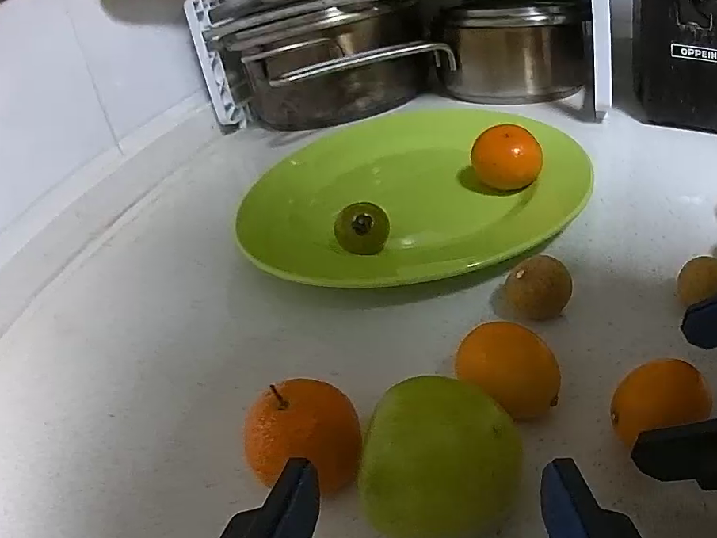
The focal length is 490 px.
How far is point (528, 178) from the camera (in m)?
0.268
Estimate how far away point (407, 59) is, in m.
0.418
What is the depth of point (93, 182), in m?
0.347
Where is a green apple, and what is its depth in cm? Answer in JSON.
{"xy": [441, 461], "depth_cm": 11.8}
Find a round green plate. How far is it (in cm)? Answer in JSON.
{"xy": [406, 164], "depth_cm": 33.1}
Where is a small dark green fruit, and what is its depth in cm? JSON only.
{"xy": [362, 228], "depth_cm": 23.5}
